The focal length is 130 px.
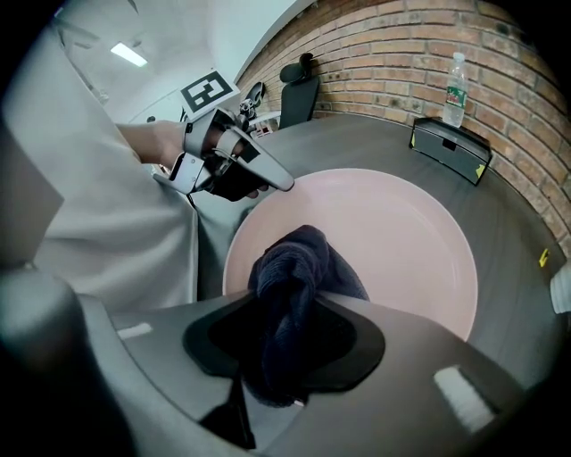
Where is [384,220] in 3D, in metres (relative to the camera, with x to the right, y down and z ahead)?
(0.127, -0.003, 0.146)

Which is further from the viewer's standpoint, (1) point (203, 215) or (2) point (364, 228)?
(1) point (203, 215)

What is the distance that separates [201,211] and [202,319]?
0.271 metres

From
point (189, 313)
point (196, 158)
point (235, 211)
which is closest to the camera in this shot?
point (189, 313)

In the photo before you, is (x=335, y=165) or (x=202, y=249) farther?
(x=335, y=165)

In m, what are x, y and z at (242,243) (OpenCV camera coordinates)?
(-0.047, 0.022, 0.143)

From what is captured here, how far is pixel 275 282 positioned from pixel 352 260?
0.092 metres

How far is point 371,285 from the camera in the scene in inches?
4.25

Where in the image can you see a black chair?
(300, 90)

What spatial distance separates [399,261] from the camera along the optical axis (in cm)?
11.3

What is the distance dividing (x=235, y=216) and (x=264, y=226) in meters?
0.084

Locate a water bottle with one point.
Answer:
(455, 78)

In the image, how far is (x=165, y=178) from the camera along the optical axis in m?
0.136

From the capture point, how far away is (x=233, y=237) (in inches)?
7.63

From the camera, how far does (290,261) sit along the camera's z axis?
0.294ft

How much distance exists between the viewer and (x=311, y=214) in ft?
0.579

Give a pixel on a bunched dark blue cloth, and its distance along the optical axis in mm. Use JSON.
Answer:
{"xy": [300, 267], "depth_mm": 87}

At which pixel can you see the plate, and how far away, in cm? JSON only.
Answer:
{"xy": [393, 232], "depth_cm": 13.4}

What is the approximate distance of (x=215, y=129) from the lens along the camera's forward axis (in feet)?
0.401

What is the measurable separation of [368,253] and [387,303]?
0.055 meters

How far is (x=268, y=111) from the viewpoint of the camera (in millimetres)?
1416
